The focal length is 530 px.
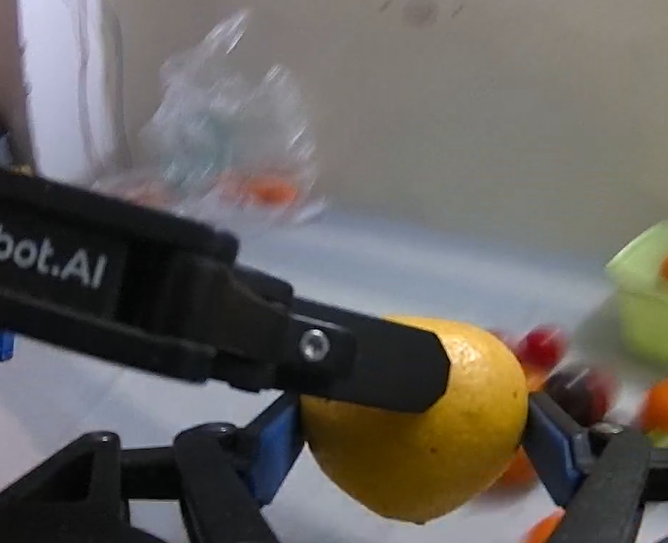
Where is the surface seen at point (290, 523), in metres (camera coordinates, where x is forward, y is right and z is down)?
(0.215, -0.022, 0.109)

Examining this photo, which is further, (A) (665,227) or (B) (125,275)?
(A) (665,227)

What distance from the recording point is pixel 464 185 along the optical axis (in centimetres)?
53.6

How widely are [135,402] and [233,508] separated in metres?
0.263

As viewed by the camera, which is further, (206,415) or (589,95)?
(589,95)

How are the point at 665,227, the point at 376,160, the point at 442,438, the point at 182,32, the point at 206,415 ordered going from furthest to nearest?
the point at 182,32
the point at 376,160
the point at 665,227
the point at 206,415
the point at 442,438

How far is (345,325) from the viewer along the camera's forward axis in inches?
4.11

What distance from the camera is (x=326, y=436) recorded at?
4.90 inches

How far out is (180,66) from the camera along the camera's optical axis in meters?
0.604

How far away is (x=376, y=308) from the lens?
393 mm

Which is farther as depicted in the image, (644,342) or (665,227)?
(665,227)

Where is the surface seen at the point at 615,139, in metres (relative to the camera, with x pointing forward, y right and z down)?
(0.429, 0.252, -0.122)

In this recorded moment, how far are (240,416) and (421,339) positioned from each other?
196 millimetres

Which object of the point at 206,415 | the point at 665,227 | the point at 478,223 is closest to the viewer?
the point at 206,415

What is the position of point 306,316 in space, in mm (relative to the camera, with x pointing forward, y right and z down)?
(98, -5, 8)

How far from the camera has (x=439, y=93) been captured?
1.691 feet

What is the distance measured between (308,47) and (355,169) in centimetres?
15.3

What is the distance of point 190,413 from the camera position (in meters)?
0.293

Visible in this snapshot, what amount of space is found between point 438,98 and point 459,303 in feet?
0.775

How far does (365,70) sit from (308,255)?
21.6 centimetres

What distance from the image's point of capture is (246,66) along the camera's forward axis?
24.53 inches

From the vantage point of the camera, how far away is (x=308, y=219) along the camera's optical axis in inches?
23.25

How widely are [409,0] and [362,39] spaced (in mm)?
71
